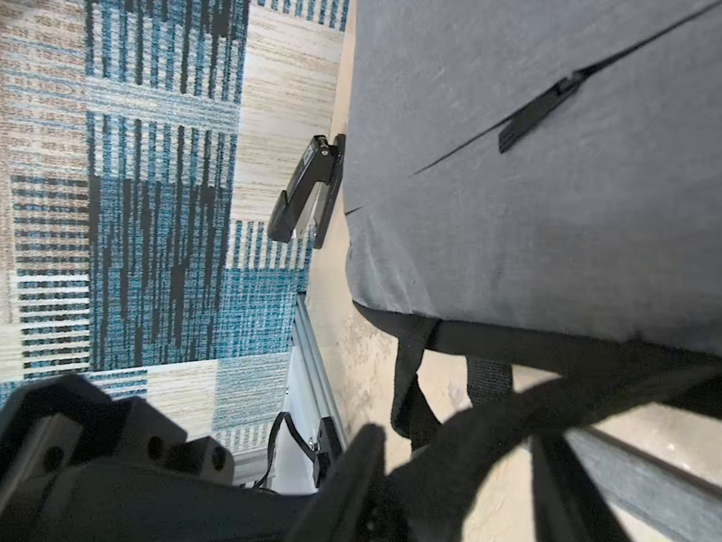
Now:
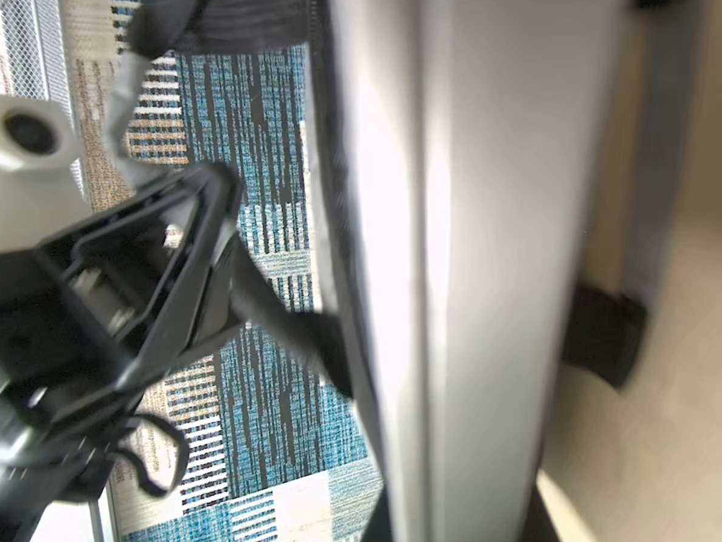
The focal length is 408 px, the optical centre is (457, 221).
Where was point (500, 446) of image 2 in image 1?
moved
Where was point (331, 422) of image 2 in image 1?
[231, 309]
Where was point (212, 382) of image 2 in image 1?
[83, 233]
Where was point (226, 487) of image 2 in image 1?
[87, 358]
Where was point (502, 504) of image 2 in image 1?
moved
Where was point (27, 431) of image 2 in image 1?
out of view
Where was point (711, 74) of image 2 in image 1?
out of view
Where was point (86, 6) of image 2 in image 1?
out of view
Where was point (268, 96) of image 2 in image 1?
out of view
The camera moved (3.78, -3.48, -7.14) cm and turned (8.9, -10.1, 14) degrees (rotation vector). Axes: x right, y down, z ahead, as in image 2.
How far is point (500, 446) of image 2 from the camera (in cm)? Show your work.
In image 1: it moved, so can't triangulate
Estimated depth ≈ 5.9 cm
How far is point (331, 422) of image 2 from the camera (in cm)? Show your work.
In image 1: (231, 309)
Lens distortion: small, but non-square pixels can throw off triangulation
Estimated depth ≈ 68.3 cm
